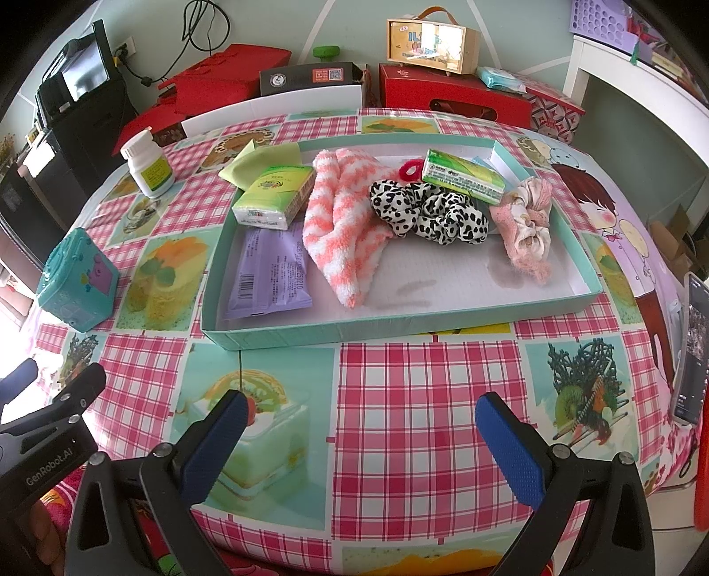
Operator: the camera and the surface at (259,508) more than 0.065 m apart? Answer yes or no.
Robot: yes
